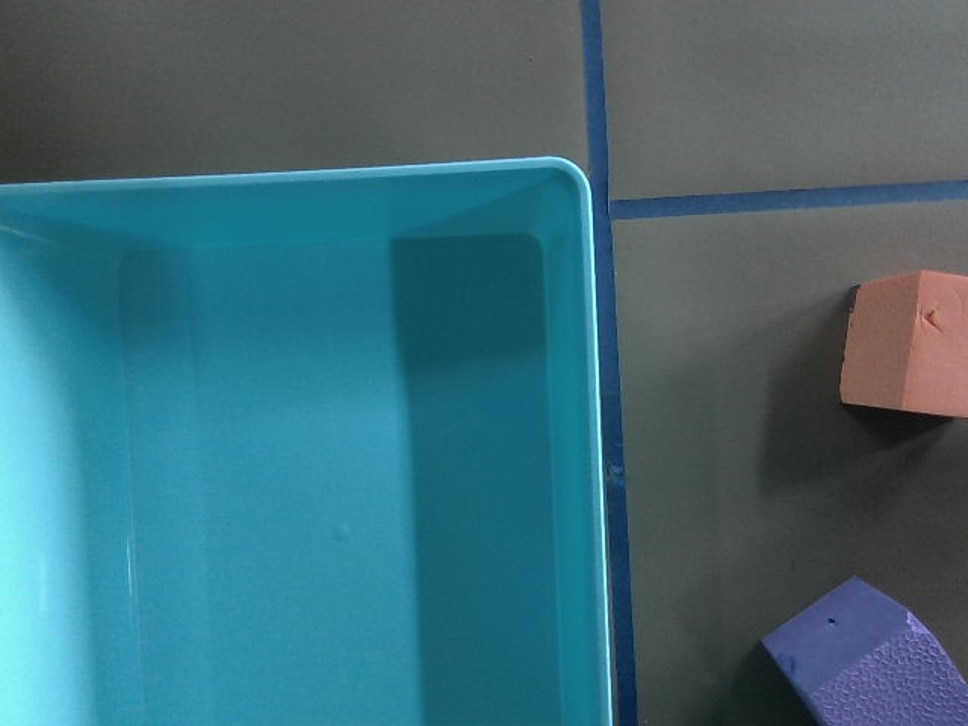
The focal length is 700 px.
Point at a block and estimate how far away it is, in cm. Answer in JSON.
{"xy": [905, 354], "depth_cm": 31.2}
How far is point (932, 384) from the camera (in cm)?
30.6
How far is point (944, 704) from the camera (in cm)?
30.9
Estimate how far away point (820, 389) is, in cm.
36.6
